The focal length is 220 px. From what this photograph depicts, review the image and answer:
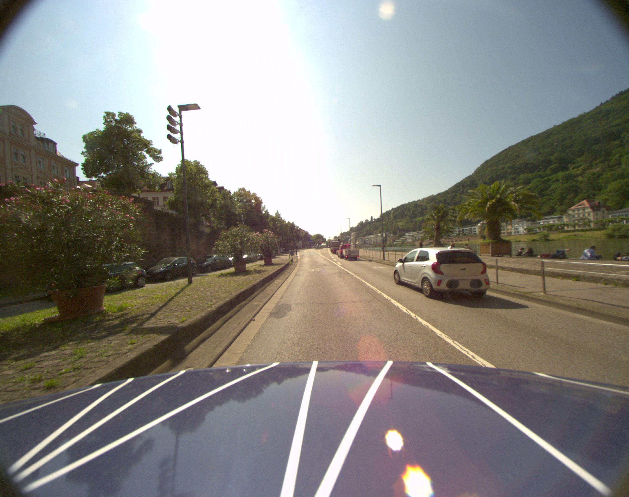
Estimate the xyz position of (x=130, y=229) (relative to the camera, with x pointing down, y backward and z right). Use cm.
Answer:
(-47, -495, -415)

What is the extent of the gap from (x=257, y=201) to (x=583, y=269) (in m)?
42.7

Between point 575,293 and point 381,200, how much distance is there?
16.0m

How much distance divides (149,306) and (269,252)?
1194 centimetres

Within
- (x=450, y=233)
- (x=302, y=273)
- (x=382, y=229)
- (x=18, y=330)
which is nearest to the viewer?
(x=18, y=330)

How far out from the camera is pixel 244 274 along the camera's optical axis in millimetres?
11909

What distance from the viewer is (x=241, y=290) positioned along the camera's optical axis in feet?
22.7

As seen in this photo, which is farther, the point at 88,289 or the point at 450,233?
the point at 450,233

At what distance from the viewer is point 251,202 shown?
46359 mm

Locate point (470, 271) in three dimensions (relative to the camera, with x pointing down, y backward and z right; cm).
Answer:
(53, -567, 399)

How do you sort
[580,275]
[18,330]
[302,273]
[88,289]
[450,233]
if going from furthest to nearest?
[450,233] > [302,273] > [580,275] > [18,330] > [88,289]

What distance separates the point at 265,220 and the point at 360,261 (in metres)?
24.4

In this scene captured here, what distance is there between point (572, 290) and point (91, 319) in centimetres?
1269

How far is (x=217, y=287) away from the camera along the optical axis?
26.9ft

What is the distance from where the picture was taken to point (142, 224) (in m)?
5.08

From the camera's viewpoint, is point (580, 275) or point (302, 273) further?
point (302, 273)

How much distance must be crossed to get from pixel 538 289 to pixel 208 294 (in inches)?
418

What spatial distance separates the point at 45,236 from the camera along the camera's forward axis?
13.1ft

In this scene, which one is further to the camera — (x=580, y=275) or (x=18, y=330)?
(x=580, y=275)

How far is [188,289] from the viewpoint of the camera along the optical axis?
8252 mm

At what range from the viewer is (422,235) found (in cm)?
3256

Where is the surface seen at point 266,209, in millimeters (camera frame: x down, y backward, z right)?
(-8389, -44822, -9979)

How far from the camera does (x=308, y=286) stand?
9.84 metres
